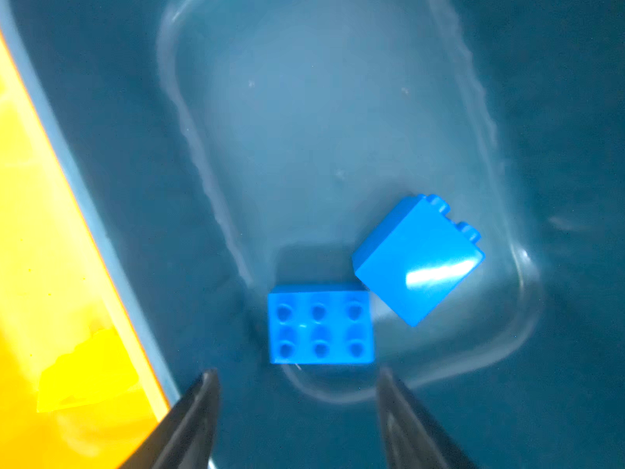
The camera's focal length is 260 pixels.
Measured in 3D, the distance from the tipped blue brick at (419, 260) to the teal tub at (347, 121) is 7.1 centimeters.
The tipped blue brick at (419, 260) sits 10.6 centimeters from the camera.
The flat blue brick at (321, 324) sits 12.7 centimeters from the camera.
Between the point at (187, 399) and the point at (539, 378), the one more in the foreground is the point at (187, 399).
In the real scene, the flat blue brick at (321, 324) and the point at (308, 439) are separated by 5.3 centimeters, point to point.
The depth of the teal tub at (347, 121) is 13.1 centimeters.
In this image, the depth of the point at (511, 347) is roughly 13.4 centimeters.
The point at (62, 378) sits 13.1 centimeters from the camera.
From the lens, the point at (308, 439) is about 12.8 centimeters away.
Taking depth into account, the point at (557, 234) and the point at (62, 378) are 24.3 centimeters apart.
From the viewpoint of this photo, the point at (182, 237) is 11.5 centimeters away.
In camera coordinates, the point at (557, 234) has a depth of 11.4 centimeters.
